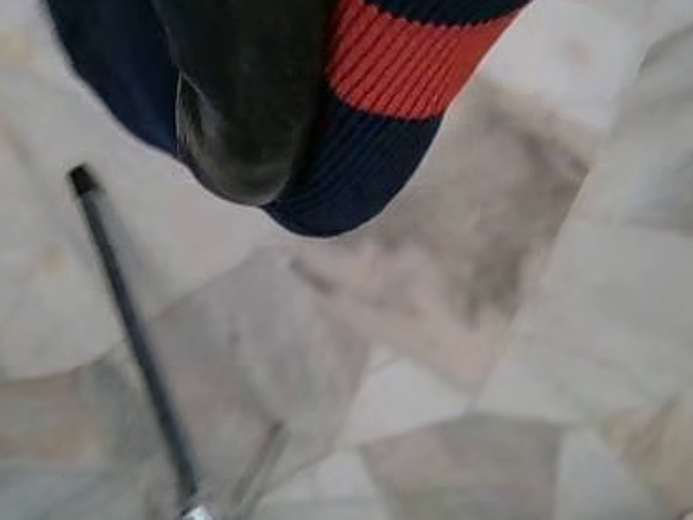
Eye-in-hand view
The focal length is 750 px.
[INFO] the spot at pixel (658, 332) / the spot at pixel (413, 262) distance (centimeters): 37.9
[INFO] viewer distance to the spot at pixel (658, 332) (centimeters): 104.6
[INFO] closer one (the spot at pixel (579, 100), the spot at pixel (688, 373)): spot at pixel (579, 100)
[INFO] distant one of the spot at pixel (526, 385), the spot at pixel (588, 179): spot at pixel (526, 385)
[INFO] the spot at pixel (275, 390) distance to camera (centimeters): 95.5
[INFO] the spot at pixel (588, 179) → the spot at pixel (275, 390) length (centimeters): 45.4
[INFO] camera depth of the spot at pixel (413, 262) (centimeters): 90.0
